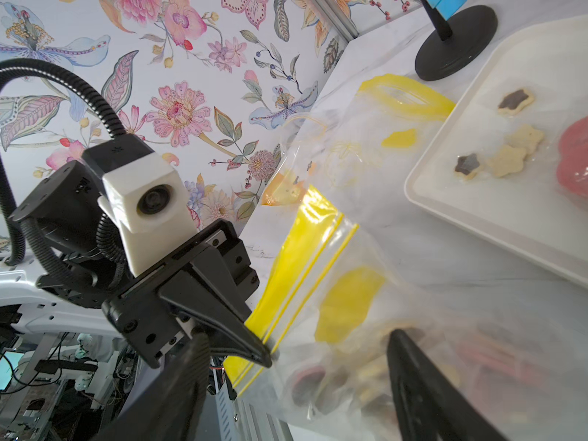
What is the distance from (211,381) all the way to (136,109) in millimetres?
605

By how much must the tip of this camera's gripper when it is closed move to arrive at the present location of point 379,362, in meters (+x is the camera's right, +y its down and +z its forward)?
(0.042, 0.019, 0.029)

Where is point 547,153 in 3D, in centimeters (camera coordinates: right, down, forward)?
(23.3, -5.8, 22.5)

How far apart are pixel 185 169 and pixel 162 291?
1.962ft

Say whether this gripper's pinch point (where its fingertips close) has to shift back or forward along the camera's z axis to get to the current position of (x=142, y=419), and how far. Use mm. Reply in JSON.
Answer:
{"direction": "back", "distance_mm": 35}

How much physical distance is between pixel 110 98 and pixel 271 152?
0.412 metres

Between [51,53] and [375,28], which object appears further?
[375,28]

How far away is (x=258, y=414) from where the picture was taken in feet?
1.276

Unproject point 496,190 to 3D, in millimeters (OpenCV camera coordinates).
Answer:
(204, -29, 247)

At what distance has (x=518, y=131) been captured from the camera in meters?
0.250

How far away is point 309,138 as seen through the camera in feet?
2.075

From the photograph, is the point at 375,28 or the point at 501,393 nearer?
the point at 501,393

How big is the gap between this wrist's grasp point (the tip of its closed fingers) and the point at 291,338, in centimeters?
3.2

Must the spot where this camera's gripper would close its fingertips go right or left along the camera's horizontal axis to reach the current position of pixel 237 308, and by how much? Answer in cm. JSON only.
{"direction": "left", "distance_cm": 3.4}

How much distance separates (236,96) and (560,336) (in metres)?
0.722

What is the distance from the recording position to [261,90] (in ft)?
2.264

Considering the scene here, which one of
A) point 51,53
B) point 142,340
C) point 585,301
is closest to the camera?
point 142,340

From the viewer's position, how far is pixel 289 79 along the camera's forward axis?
0.709 m

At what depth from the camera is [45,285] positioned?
229 mm

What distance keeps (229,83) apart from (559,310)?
722 mm

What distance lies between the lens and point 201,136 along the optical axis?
2.186 feet

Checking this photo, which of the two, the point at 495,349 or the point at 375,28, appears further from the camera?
the point at 375,28

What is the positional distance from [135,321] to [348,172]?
386mm

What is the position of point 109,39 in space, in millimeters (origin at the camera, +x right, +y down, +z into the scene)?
(-409, -374, 533)

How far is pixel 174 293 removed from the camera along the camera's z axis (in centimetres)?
14.8

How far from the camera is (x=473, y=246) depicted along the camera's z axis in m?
0.249

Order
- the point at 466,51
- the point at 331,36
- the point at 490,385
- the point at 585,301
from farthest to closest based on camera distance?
the point at 331,36
the point at 466,51
the point at 490,385
the point at 585,301
